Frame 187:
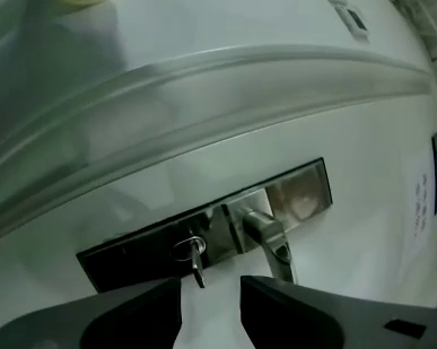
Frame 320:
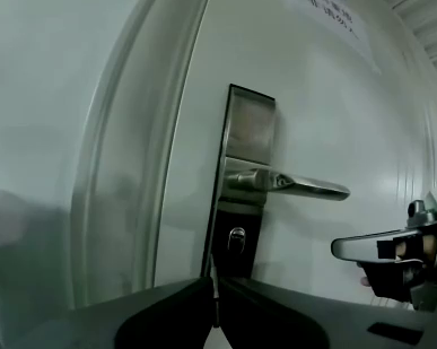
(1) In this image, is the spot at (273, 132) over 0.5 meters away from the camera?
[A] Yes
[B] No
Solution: B
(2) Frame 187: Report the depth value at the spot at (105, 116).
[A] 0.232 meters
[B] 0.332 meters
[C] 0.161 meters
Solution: C
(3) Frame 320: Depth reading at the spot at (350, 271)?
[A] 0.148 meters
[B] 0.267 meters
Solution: B
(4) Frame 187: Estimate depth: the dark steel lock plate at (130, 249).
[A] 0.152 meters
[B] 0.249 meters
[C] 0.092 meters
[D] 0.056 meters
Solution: A
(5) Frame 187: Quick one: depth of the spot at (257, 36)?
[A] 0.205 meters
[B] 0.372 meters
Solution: A
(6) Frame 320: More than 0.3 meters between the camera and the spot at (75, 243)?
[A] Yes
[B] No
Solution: B
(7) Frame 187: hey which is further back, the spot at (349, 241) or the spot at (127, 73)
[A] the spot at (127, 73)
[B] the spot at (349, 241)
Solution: B
